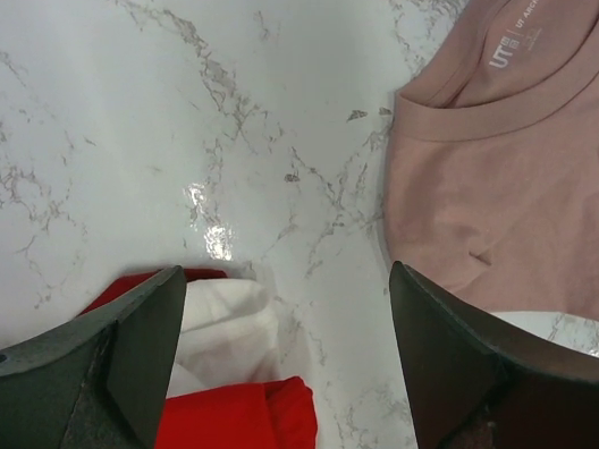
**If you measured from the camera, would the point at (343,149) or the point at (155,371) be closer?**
point at (155,371)

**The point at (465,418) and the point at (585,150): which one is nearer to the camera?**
point at (465,418)

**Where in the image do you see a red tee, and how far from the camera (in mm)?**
(227,446), 241 mm

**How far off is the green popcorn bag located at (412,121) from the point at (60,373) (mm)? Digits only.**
No green popcorn bag visible.

